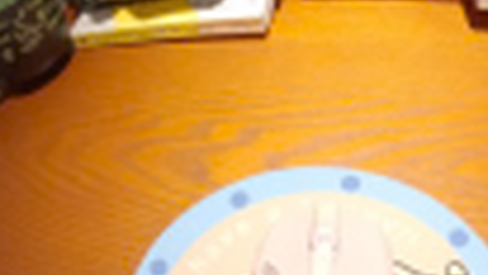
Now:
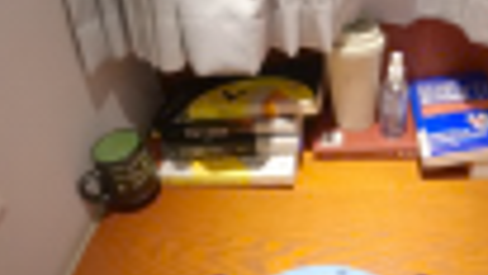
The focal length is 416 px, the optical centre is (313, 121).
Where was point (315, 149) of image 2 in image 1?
out of view
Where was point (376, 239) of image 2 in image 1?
[409, 120]
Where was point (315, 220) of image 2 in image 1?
[301, 86]
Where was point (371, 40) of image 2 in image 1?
out of view
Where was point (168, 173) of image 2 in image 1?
[83, 29]
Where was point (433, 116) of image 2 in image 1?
out of view
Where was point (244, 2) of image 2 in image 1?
out of view
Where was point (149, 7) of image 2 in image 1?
out of view
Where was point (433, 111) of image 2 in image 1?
out of view
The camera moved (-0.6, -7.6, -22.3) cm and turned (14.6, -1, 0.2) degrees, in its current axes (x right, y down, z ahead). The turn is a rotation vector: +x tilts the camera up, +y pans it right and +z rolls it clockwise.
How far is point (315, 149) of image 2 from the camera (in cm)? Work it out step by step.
Match in image 1: out of view, so can't triangulate
Depth ≈ 63.2 cm
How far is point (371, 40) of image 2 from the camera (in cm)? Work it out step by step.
Match in image 1: out of view, so can't triangulate
Depth ≈ 56.7 cm
